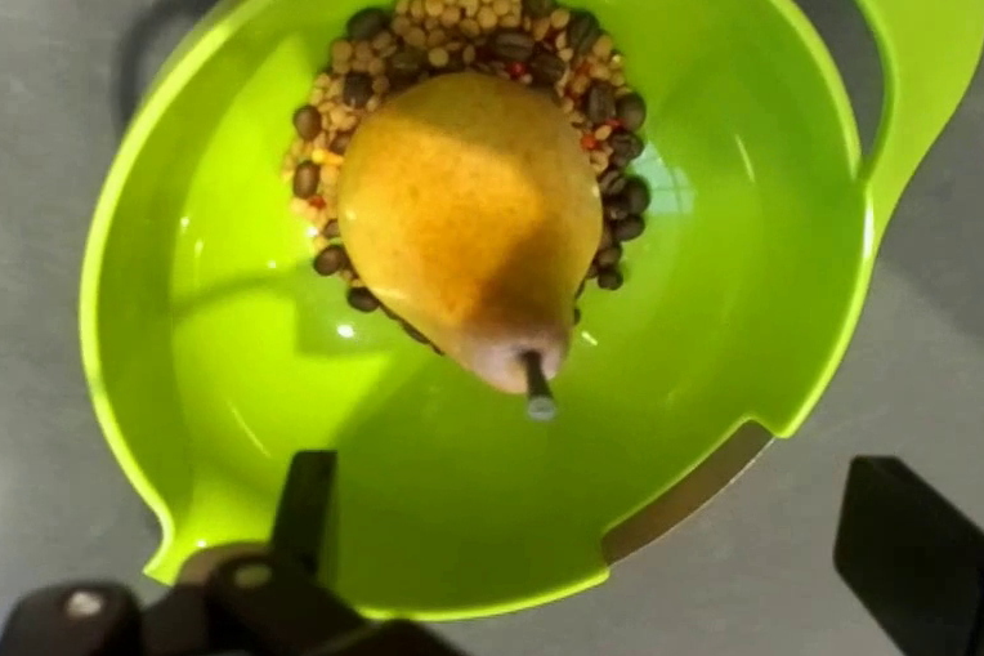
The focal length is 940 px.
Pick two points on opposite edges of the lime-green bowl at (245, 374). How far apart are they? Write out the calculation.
True span ~ 18.2 cm
Opposite edges: (84, 272), (870, 272)
Apparent span = 870 - 84 = 786 px
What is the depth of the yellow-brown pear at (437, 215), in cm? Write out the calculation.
True span ~ 6.5 cm
Opposite edges: (340, 187), (590, 260)
Apparent span = sqrt((590 - 340)**2 + (260 - 187)**2) = 260 px
Depth = focal length * true span / apparent span = 940 * 6.5 / 260 = 23.5 cm
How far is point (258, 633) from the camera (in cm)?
10.5
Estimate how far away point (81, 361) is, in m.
0.304
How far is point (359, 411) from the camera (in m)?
0.304
